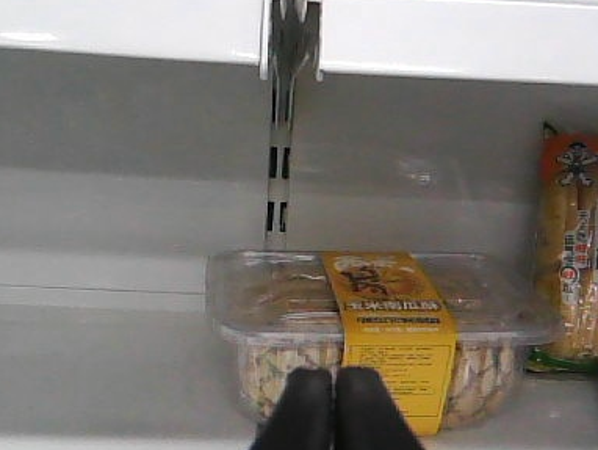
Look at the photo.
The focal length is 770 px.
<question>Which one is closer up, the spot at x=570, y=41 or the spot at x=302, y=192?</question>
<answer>spot at x=570, y=41</answer>
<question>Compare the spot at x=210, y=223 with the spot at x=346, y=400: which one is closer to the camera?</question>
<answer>spot at x=346, y=400</answer>
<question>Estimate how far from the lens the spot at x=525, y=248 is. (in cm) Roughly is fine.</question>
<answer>69</answer>
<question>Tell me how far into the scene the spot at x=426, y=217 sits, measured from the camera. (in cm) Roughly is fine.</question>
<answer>69</answer>
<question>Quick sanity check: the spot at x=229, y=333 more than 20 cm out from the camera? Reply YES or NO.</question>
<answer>YES</answer>
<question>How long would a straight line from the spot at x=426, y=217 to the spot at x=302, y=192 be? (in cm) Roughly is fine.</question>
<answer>11</answer>
